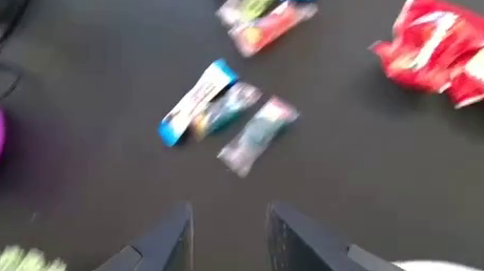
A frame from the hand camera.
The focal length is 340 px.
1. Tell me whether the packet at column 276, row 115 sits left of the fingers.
No
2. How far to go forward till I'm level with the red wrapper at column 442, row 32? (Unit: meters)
The red wrapper at column 442, row 32: 0.179 meters.
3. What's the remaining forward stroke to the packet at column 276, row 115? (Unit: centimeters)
Roughly 21.3 centimeters.
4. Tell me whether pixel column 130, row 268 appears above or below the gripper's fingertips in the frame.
Pixel column 130, row 268 appears below the gripper's fingertips in the frame.
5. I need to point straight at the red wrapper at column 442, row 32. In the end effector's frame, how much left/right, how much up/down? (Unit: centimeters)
To center the red wrapper at column 442, row 32 on the tool axis, the gripper moves 17.3 centimeters to the right and 5.5 centimeters up.
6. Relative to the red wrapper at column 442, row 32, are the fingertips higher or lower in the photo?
The fingertips are lower in the photo.
